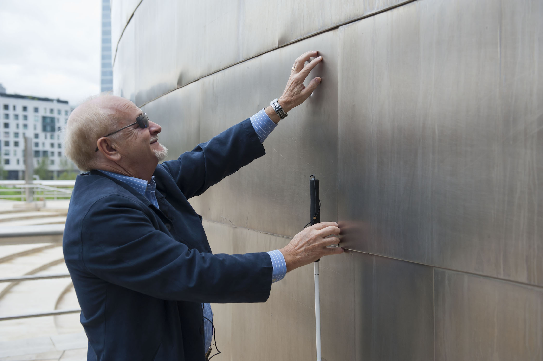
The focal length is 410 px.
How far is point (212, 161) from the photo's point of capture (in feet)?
7.99

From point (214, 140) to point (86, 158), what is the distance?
2.46ft

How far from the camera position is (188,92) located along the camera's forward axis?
3682mm

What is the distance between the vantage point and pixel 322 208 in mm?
2100

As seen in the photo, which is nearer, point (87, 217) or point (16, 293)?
point (87, 217)

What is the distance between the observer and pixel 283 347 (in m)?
2.47

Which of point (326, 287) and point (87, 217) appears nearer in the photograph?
point (87, 217)

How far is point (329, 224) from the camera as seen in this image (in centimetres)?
191

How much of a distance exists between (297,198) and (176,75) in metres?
2.25

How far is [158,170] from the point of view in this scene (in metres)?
2.29

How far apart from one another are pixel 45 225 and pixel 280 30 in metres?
2.86

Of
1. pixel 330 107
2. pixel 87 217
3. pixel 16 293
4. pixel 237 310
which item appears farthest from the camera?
pixel 16 293

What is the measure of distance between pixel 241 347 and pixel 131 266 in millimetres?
1643

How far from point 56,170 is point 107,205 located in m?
75.5

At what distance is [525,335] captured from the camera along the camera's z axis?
1312 mm

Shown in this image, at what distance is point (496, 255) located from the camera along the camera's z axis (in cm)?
137

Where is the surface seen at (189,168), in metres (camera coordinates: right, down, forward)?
(-0.49, -0.07, 2.44)

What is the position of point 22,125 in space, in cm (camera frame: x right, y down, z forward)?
(-4105, -914, 6812)

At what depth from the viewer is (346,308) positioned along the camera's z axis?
6.50 ft

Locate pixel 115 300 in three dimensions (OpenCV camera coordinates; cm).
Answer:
(-66, 51, 173)

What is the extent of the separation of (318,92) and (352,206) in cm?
62

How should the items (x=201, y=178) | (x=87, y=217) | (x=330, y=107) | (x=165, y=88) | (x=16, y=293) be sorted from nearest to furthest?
(x=87, y=217) → (x=330, y=107) → (x=201, y=178) → (x=165, y=88) → (x=16, y=293)

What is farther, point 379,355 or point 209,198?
point 209,198
